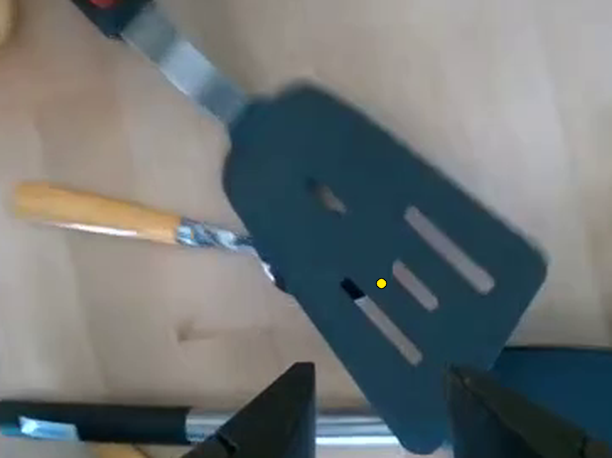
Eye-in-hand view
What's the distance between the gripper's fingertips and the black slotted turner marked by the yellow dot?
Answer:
The black slotted turner marked by the yellow dot is 4.0 inches away.
